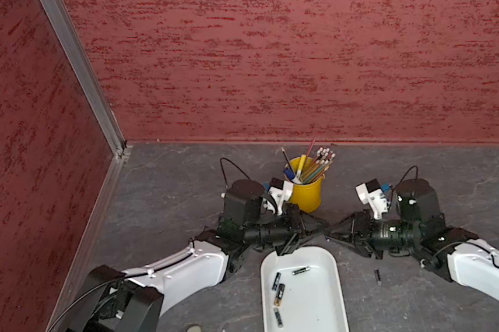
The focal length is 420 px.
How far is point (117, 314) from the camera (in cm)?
51.1
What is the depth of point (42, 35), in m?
0.919
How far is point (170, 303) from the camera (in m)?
0.547
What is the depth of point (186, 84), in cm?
111.5
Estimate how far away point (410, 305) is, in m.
0.927
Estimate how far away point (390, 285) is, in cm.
95.9
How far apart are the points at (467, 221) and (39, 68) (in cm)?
106.1
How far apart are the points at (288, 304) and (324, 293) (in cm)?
8.4
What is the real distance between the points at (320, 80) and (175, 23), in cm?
37.6
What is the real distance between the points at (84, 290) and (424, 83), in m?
0.933
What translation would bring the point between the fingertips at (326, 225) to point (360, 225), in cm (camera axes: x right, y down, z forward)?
5.9, -0.6, -6.6
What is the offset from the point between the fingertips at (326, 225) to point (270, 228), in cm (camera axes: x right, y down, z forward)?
-10.7, -0.3, -8.4
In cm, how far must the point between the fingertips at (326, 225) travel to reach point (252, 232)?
16.9
